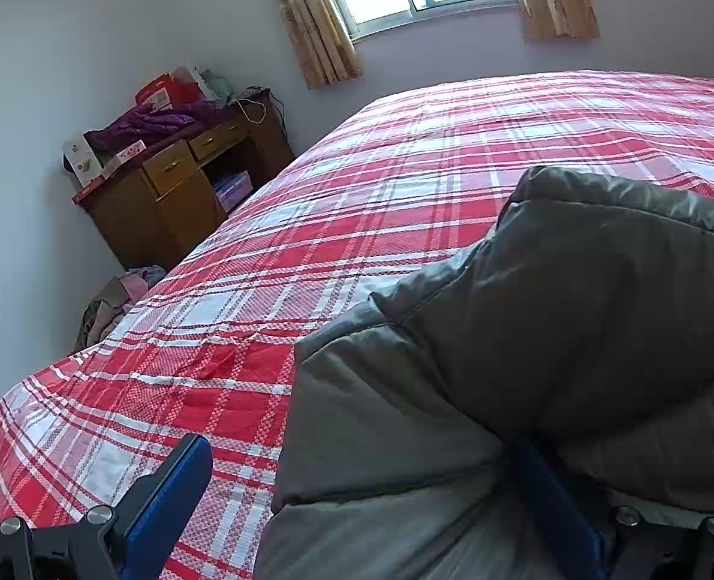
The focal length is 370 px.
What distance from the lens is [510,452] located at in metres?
0.09

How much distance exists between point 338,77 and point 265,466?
2.07 meters

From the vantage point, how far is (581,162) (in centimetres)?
30.7

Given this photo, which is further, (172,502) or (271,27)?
(271,27)

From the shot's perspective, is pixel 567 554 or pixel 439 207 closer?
pixel 567 554

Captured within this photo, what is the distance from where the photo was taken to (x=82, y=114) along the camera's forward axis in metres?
1.40

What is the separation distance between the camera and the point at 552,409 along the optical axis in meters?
0.08

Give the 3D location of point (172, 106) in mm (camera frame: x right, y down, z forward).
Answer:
(-1026, -1065, 1719)

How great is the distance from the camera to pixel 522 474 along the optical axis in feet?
0.28

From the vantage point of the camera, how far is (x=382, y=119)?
77.7cm

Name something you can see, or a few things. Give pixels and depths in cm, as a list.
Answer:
- wooden desk [177, 186]: 141.7 cm

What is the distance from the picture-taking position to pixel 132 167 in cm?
123.1

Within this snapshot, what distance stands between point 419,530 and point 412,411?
34 mm

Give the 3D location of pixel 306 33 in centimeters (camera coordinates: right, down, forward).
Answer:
(-27.4, -142.4, 167.1)

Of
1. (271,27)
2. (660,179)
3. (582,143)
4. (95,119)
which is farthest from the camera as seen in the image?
(271,27)

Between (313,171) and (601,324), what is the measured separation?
53.0cm

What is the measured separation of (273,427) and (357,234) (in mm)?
185

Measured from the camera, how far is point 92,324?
1.31m
